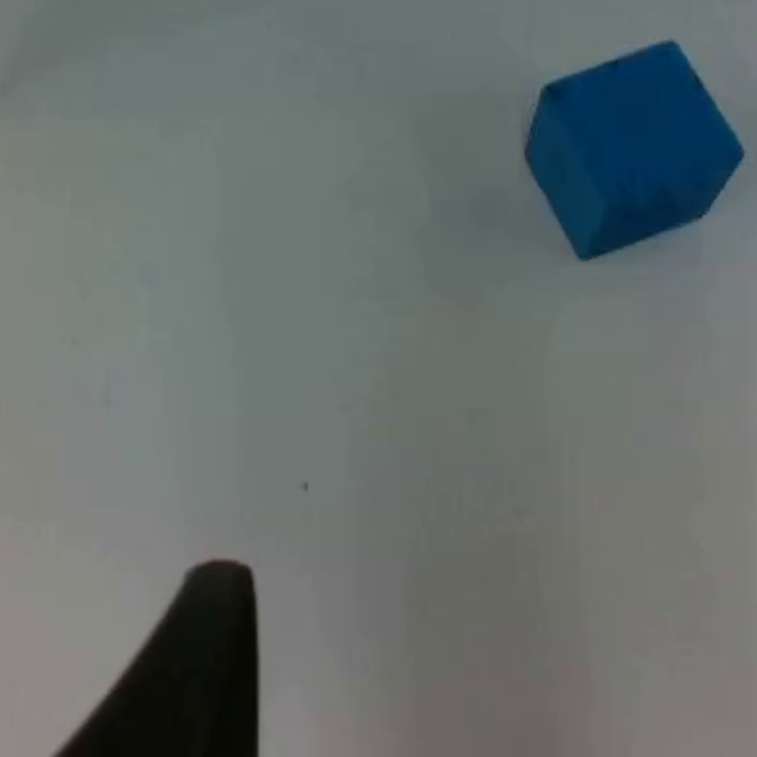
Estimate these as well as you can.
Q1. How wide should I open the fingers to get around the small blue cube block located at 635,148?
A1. 6.9 centimetres

